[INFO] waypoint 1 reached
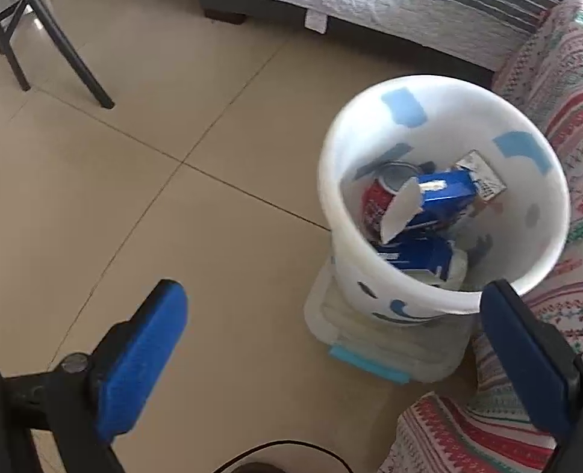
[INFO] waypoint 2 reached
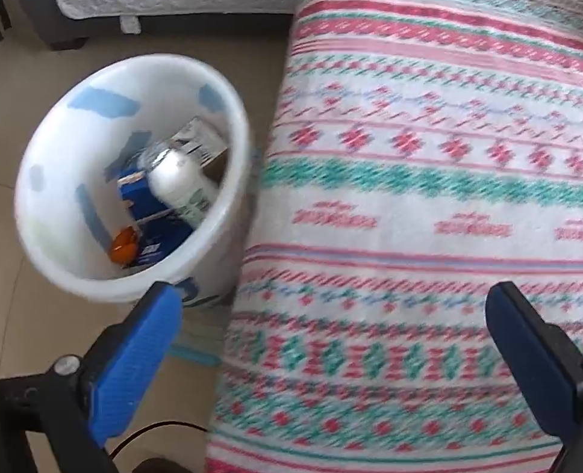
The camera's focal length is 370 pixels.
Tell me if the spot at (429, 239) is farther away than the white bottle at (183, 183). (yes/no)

no

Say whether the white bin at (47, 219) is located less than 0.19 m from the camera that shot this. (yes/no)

no

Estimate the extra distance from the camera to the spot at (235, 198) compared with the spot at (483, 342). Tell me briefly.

0.061 m.

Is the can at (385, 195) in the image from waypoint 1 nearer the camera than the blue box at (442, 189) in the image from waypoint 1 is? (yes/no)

no

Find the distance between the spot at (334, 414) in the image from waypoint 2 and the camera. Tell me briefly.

Around 0.148 m.

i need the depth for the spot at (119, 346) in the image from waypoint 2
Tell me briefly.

About 0.081 m from the camera.

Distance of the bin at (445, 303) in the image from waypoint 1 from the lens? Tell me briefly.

Around 0.196 m.

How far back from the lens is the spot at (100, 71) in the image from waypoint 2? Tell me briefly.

Estimated at 0.251 m.

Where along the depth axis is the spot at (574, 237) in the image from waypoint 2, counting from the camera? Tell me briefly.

Roughly 0.160 m.

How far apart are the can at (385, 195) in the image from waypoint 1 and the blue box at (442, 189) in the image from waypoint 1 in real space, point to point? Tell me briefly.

Straight line: 0.075 m.

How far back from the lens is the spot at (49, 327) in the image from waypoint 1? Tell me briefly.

Around 0.519 m.

